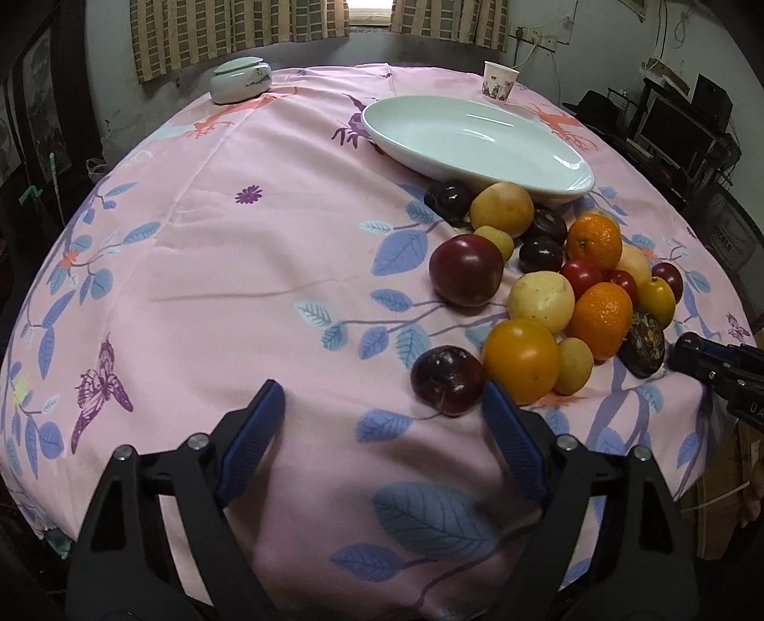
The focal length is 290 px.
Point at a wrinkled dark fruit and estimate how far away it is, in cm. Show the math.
Location: (447, 376)
Edge pixels: (431, 405), (466, 351)
Size in the image = sqrt((466 - 431)^2 + (405 - 351)^2) = 64 px
Actual size: about 2.7 cm
Depth = focal length * actual size / size in the image = 290 * 2.7 / 64 = 12.2 cm
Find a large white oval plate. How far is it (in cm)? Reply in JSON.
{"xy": [481, 145], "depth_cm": 29.1}
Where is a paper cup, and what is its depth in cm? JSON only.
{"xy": [500, 78], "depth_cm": 40.7}
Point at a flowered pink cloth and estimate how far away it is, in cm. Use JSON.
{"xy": [256, 244], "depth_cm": 18.5}
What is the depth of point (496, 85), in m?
0.423
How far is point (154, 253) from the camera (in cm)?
17.8
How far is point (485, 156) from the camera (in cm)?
27.3
